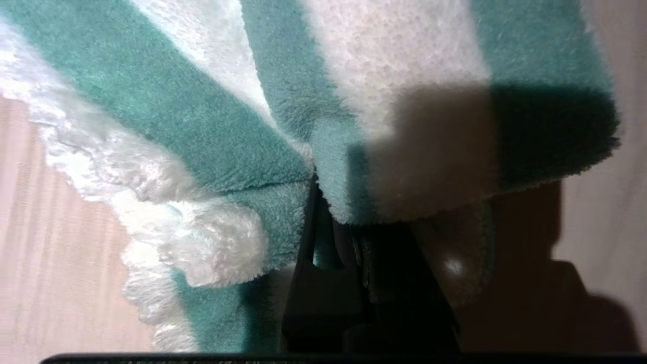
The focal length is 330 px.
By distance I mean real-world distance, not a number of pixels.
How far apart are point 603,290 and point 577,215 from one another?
2.8 cm

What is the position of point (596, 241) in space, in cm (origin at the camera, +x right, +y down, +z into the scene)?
(9.2, 1.9, 10.8)

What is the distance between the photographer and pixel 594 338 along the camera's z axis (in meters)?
0.113

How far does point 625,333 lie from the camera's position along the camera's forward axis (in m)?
0.110

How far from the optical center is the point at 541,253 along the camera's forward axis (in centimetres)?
11.3

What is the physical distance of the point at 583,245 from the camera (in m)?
0.109

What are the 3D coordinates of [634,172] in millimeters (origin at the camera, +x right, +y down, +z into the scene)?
(100, -4, 103)

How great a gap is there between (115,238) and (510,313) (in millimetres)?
157

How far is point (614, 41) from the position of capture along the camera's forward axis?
10.1cm

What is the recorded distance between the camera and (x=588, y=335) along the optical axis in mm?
113

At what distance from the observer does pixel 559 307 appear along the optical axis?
0.374 ft

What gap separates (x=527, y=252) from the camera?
0.114 m

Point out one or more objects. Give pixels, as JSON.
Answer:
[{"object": "cloth", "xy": [252, 127]}]

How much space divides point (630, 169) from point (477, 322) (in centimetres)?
7.2
